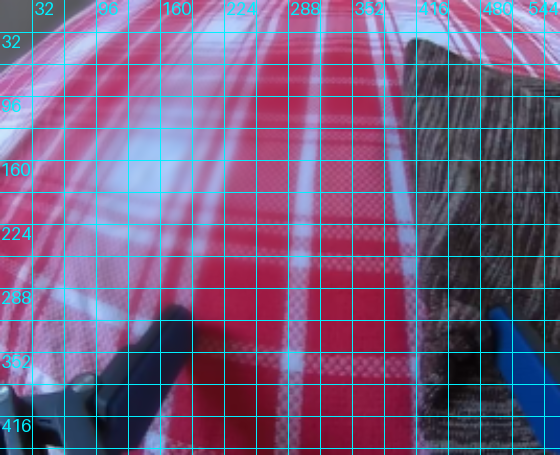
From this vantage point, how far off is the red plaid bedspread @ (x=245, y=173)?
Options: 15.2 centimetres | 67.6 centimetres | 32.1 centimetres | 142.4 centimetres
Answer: 15.2 centimetres
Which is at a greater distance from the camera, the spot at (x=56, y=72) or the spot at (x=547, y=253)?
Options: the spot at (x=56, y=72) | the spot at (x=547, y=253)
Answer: the spot at (x=56, y=72)
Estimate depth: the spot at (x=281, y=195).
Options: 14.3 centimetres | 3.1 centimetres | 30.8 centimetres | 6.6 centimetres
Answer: 14.3 centimetres
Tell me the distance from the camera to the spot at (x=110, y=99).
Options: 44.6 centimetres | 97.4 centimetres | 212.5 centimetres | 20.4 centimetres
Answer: 20.4 centimetres
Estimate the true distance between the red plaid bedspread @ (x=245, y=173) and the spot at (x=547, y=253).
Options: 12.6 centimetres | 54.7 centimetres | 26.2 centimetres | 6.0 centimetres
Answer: 12.6 centimetres
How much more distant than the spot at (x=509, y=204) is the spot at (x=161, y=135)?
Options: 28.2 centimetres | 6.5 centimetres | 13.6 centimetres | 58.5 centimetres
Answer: 6.5 centimetres
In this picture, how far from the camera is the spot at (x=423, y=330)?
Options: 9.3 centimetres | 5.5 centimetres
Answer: 9.3 centimetres
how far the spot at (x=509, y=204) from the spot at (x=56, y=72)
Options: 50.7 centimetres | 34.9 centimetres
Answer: 34.9 centimetres
